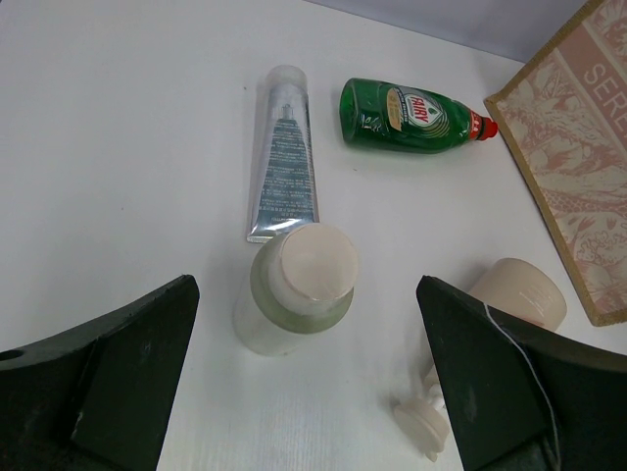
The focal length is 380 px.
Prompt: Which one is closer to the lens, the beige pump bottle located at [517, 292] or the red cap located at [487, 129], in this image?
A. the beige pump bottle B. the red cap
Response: A. the beige pump bottle

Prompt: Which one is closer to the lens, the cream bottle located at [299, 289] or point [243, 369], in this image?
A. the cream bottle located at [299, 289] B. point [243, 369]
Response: A. the cream bottle located at [299, 289]

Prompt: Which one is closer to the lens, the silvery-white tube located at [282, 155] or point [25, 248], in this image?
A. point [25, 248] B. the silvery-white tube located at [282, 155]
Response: A. point [25, 248]

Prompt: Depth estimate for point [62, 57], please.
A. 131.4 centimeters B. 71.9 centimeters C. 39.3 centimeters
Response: C. 39.3 centimeters

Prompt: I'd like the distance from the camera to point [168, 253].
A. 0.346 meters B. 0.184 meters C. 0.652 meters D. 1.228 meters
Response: A. 0.346 meters

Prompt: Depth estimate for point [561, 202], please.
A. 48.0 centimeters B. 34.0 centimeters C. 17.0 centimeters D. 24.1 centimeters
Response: A. 48.0 centimeters

